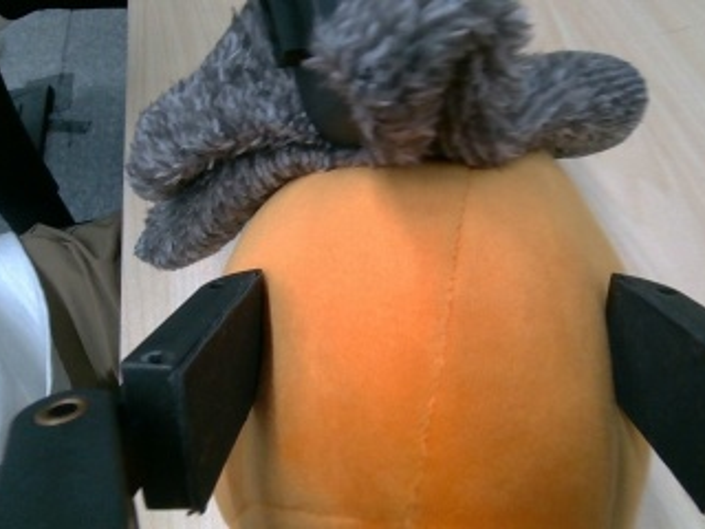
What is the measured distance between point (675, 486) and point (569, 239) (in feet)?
0.440

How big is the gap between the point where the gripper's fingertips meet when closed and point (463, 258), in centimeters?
3.4

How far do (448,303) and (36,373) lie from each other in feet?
0.924

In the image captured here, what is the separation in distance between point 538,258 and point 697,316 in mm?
25

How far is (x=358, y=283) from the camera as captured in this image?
0.081 m

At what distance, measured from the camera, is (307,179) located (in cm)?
11.1

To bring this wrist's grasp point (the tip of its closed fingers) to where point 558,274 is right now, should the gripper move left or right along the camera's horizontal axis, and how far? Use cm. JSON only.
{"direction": "right", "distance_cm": 1.9}

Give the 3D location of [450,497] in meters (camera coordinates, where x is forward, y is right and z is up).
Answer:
(0.073, 0.015, -0.036)

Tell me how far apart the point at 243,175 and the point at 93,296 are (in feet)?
0.788

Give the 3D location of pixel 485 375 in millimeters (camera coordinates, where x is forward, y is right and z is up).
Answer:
(75, 21, -18)

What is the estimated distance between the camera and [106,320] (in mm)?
308

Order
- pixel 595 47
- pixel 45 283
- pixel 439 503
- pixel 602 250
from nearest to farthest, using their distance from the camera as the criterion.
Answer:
pixel 439 503, pixel 602 250, pixel 595 47, pixel 45 283

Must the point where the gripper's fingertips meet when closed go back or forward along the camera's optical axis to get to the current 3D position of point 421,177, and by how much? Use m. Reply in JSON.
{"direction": "back", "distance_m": 0.025}

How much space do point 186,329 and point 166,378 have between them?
0.035 ft

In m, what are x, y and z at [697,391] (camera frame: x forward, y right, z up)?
(0.065, 0.049, -0.018)

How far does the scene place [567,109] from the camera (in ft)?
0.350

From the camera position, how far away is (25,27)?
146.0 cm

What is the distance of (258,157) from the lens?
11.3cm

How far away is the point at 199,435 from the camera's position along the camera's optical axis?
0.220ft

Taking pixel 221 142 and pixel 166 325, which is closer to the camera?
pixel 166 325

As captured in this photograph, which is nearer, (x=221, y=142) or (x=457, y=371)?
(x=457, y=371)

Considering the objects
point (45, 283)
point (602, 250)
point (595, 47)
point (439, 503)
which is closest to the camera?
point (439, 503)

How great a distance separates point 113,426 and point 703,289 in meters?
0.224

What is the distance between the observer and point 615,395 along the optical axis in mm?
84

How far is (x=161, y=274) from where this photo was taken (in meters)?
0.224

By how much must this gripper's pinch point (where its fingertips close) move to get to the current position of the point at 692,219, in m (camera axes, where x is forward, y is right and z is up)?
(0.100, 0.142, 0.028)

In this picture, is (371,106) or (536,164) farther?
(536,164)
